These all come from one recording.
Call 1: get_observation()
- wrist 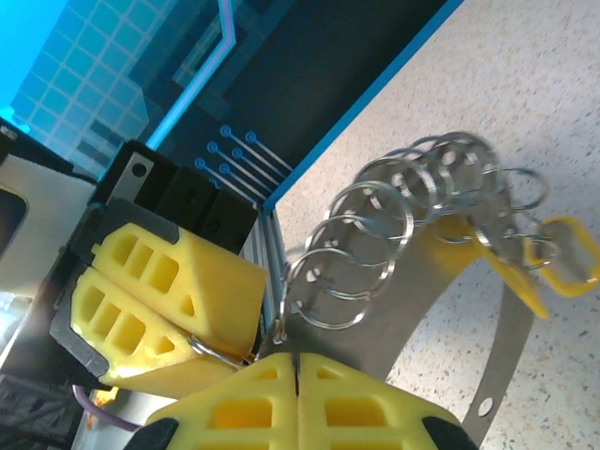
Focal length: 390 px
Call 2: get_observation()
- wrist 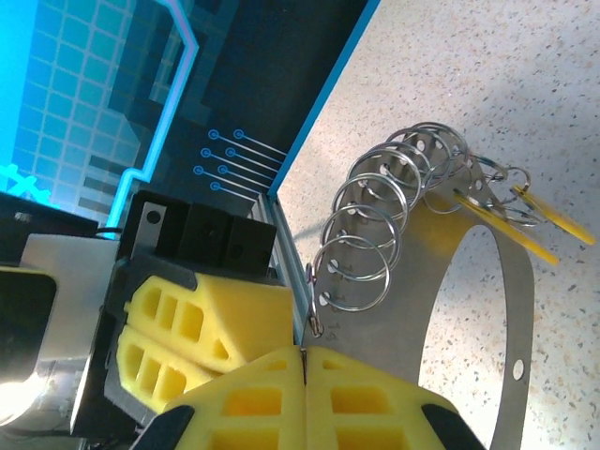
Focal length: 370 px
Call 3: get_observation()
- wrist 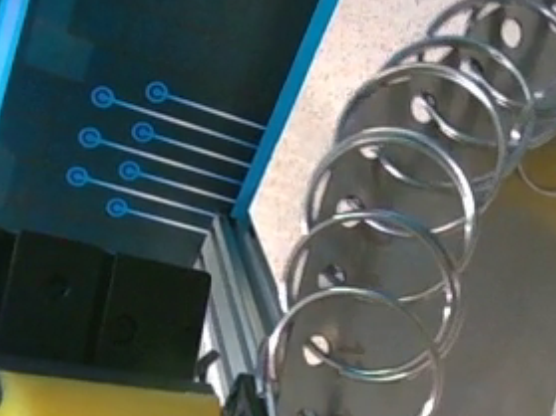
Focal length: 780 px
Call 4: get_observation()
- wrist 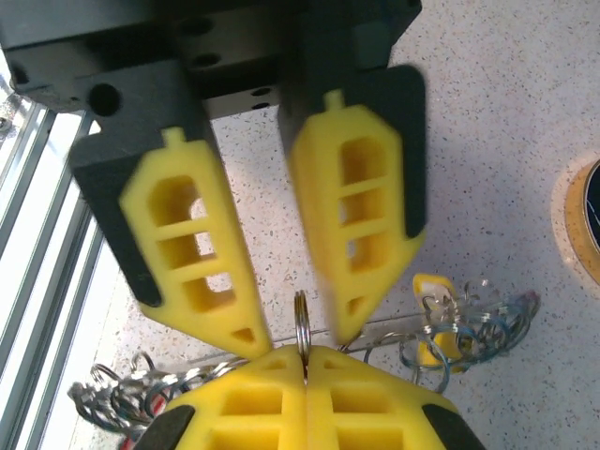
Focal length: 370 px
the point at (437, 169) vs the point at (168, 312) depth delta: 24.9 centimetres
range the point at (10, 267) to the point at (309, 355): 28.5 centimetres
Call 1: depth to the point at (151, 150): 17.0 centimetres
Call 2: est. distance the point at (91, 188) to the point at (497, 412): 67.3 centimetres
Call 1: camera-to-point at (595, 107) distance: 28.7 centimetres
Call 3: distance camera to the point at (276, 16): 64.9 centimetres
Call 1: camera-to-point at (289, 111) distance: 65.6 centimetres
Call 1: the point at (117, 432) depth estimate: 61.9 centimetres
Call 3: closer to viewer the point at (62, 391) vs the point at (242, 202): the point at (62, 391)
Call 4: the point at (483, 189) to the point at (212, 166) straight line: 31.6 centimetres
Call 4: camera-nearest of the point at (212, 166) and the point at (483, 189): the point at (212, 166)
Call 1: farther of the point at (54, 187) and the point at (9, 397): the point at (9, 397)
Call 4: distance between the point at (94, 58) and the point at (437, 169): 31.0 centimetres
